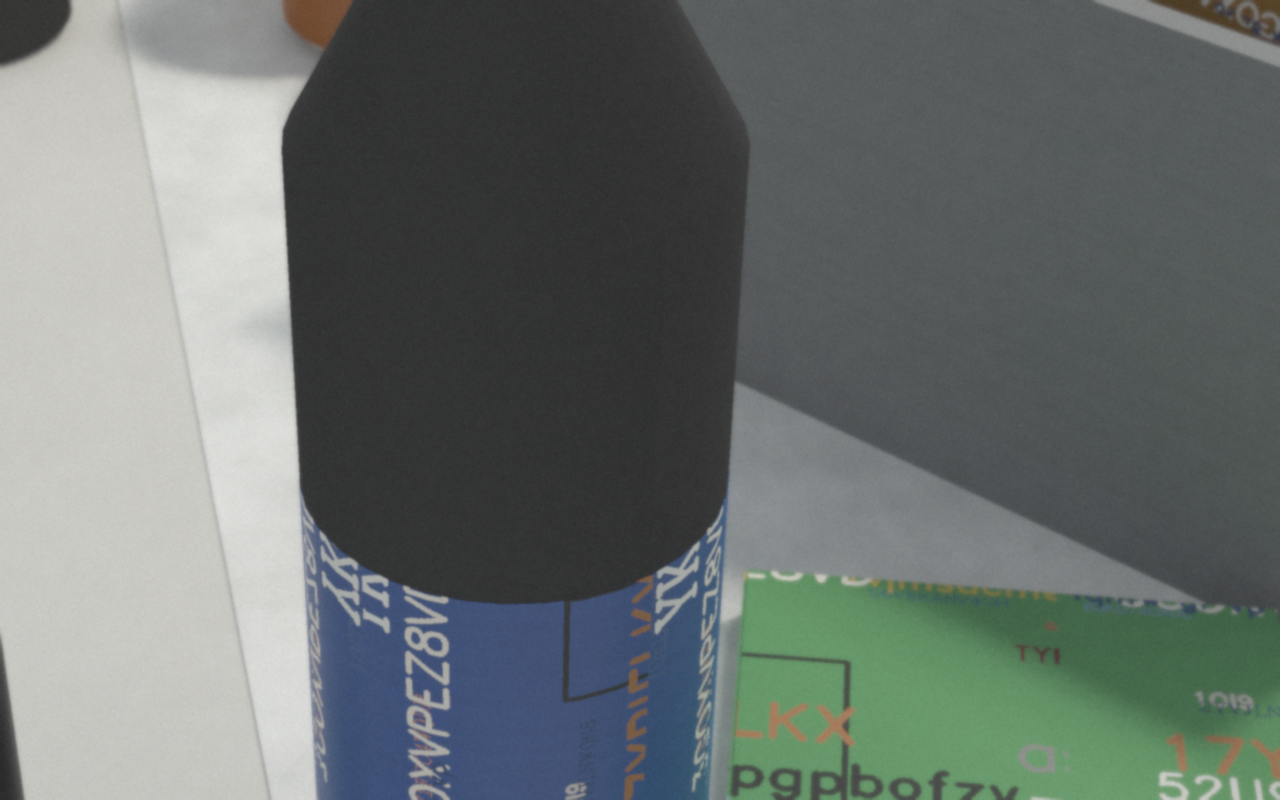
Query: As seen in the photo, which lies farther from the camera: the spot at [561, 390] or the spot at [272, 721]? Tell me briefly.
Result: The spot at [272, 721] lies farther out.
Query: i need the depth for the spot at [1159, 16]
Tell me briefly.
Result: The camera is 68.1 centimeters from the spot at [1159, 16].
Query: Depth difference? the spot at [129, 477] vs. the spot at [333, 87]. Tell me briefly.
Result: The spot at [129, 477] is farther by 31.4 centimeters.
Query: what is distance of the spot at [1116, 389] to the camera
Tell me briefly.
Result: Approximately 74.1 centimeters.
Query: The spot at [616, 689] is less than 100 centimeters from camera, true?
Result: yes
